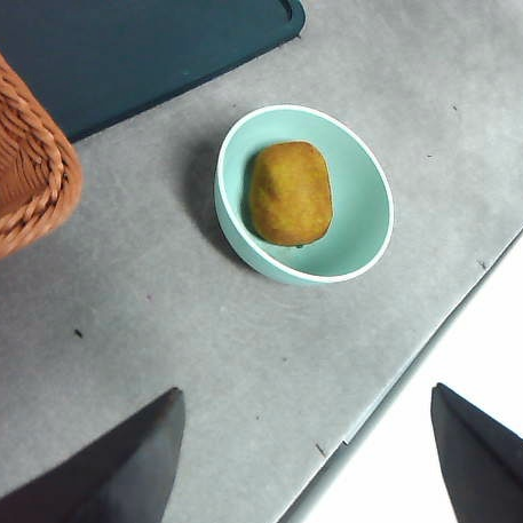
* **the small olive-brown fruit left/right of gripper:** left
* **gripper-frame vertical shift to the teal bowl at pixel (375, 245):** down by 29 millimeters
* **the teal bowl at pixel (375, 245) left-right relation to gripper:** right
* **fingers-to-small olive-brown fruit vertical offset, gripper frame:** up by 6 millimeters
